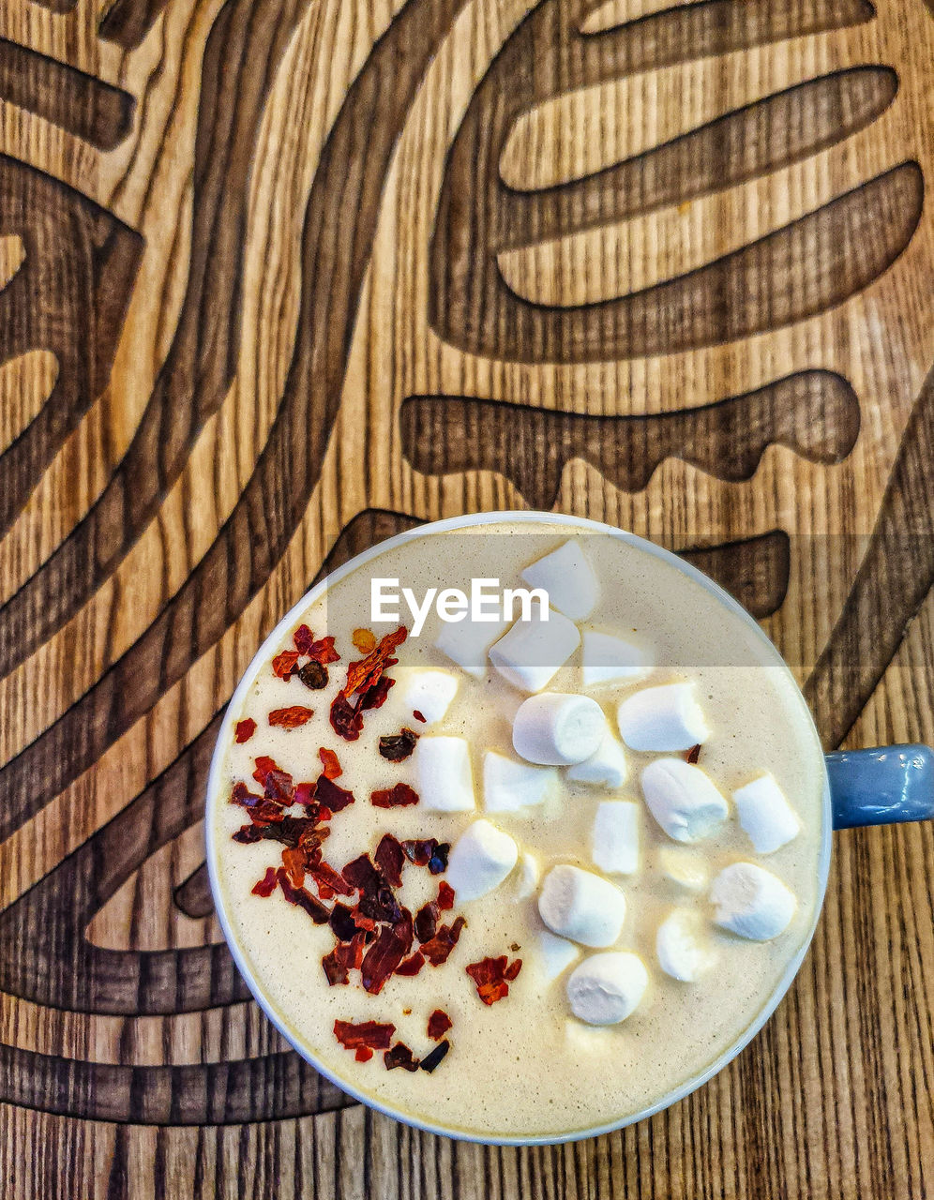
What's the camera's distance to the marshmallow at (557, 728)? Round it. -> 18 cm
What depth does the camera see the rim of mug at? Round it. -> 20 cm
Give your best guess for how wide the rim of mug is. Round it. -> 10 cm
